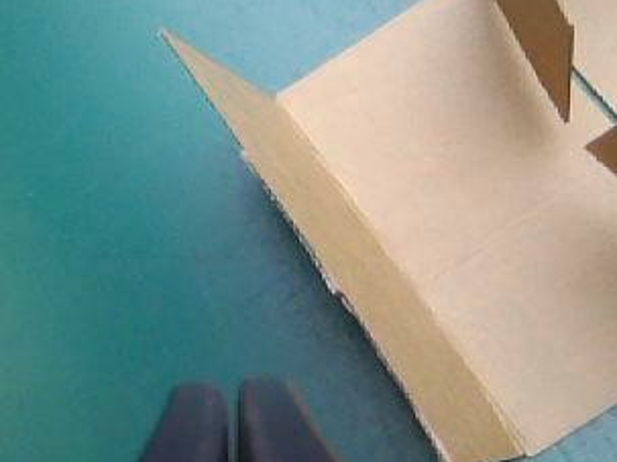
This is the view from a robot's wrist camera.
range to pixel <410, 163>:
42 centimetres.
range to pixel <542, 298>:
39 centimetres.
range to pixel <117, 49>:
46 centimetres.
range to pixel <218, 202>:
43 centimetres.
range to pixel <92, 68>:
46 centimetres.
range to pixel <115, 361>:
42 centimetres.
